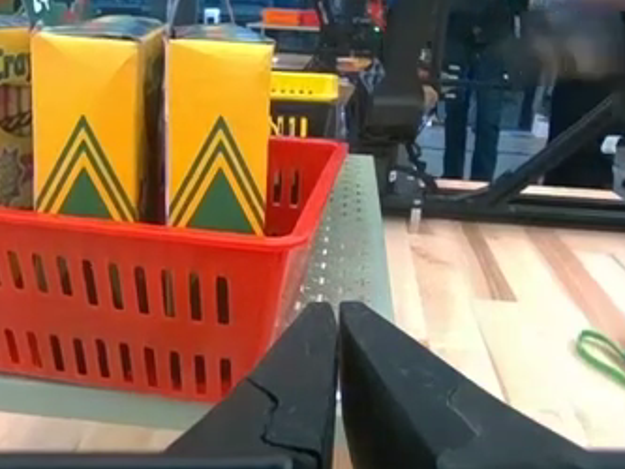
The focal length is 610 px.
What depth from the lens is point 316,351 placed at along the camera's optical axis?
0.083m

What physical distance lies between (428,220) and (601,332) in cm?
28.4

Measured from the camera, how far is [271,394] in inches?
2.75

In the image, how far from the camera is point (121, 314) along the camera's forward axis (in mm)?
161

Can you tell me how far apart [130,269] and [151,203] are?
2.6cm

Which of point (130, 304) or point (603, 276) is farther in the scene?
point (603, 276)

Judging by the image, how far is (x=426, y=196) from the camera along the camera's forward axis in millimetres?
790

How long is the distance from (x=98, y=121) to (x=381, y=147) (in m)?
0.613

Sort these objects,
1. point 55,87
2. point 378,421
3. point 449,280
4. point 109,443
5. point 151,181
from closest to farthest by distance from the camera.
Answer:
point 378,421 → point 55,87 → point 151,181 → point 109,443 → point 449,280

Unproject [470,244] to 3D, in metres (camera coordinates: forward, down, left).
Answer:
(0.695, 0.011, -0.177)

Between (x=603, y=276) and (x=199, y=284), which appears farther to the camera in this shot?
(x=603, y=276)

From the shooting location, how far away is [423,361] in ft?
0.266

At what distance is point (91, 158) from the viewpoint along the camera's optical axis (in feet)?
0.505

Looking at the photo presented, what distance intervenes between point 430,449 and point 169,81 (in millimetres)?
116

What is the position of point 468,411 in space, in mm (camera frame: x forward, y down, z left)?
(67, 19, -17)

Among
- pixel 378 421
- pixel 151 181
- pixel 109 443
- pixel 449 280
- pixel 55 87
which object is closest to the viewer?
pixel 378 421

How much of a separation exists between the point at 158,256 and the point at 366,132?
1.980 feet

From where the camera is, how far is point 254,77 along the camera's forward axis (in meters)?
0.149

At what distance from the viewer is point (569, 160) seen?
2.734 feet

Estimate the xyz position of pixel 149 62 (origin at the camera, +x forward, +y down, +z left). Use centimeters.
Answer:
(15.8, -4.6, 4.3)

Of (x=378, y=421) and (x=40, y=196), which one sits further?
(x=40, y=196)

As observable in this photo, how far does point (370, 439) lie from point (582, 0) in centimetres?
28.0

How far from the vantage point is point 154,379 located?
6.77 inches
